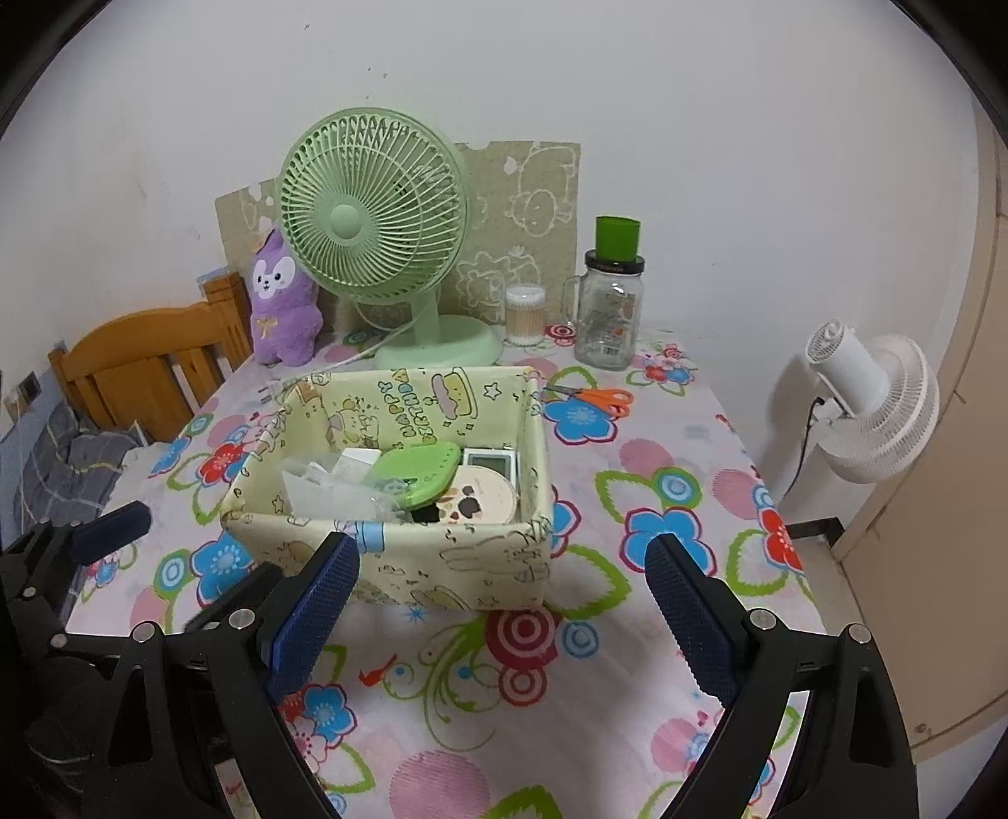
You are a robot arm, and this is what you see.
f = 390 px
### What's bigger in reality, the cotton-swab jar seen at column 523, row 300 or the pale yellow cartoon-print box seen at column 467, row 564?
The pale yellow cartoon-print box

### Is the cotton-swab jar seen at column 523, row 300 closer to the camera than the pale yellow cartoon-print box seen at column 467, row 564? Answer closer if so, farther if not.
Farther

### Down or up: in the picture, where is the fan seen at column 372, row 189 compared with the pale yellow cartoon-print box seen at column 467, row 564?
Up

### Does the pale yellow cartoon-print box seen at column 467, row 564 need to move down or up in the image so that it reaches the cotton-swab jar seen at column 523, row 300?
Up

